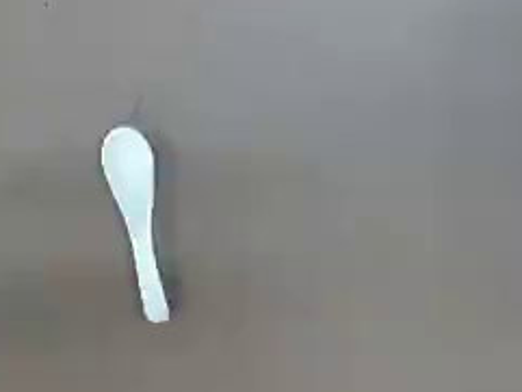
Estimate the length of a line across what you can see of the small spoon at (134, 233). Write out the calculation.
Real span ≈ 13.8 cm
Edges: (125, 126), (141, 307)
Apparent span = √((141 - 125)² + (307 - 126)²) = 182 px
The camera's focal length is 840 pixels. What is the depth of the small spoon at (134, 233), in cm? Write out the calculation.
Depth = focal length · real span / apparent span = 840 · 13.8 / 182 = 63.7 cm
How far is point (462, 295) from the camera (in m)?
0.617
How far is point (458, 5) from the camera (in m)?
0.595
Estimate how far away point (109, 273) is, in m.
0.625
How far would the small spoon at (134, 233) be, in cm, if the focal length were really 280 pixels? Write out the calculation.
Depth = focal length · real span / apparent span = 280 · 13.8 / 182 = 21.2 cm
